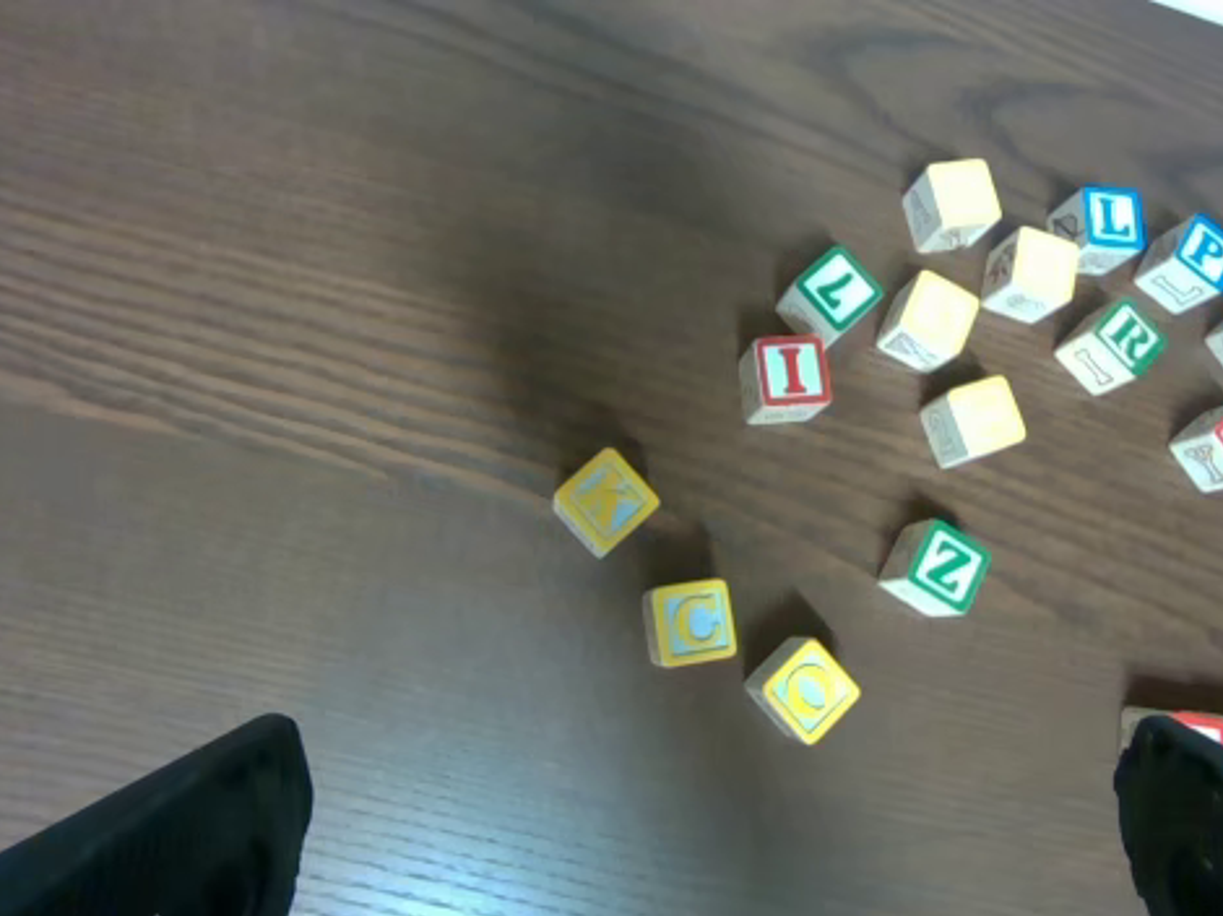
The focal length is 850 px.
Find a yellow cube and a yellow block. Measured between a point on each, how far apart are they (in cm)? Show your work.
Yellow cube: pixel (604, 503), depth ≈ 32.5 cm
Yellow block: pixel (685, 612), depth ≈ 32.3 cm
Offset across the image ≈ 5.2 cm
Depth offset = 32.5 - 32.3 = 0.2 cm
Total distance = sqrt(offset across the image^2 + depth offset^2) = sqrt(5.2^2 + 0.2^2) = 5.2 cm
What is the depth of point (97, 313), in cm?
33.1
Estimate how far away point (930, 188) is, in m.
0.381
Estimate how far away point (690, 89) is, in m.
0.400
